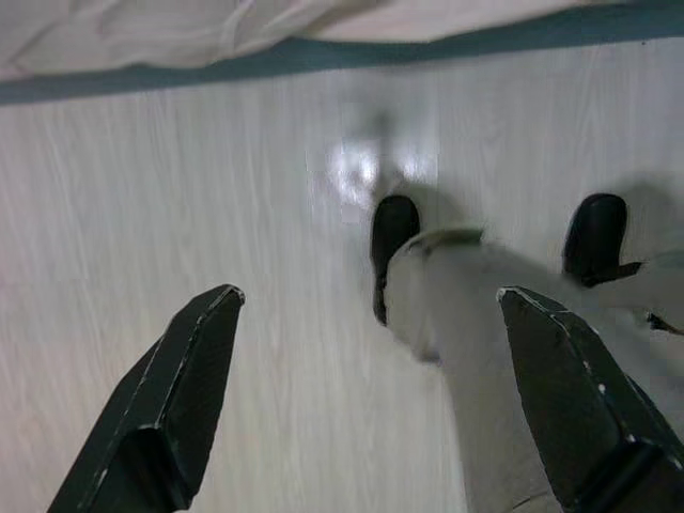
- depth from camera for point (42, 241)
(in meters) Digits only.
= 0.706
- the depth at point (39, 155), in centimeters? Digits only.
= 67.5
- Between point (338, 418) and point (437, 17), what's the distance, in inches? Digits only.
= 24.2
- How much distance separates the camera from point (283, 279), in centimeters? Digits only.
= 67.7
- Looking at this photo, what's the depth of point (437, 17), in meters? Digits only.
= 0.314
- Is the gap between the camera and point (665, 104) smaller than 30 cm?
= No.
